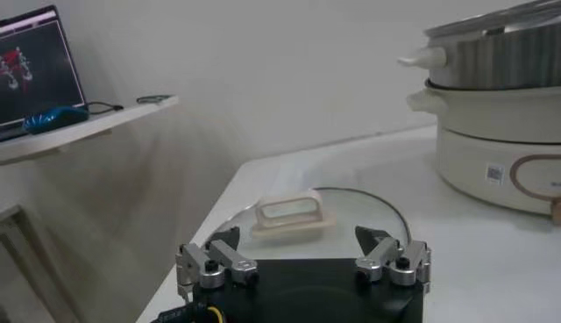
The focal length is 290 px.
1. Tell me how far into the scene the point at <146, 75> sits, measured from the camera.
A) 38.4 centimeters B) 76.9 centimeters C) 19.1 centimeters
B
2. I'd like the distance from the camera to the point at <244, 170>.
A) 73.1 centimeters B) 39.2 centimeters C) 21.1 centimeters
A
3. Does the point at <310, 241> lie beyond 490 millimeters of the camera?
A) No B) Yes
A
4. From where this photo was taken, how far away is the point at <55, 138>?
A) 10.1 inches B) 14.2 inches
B
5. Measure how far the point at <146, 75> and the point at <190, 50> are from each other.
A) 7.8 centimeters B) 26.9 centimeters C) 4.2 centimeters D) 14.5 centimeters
D
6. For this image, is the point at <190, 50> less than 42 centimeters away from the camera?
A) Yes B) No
B
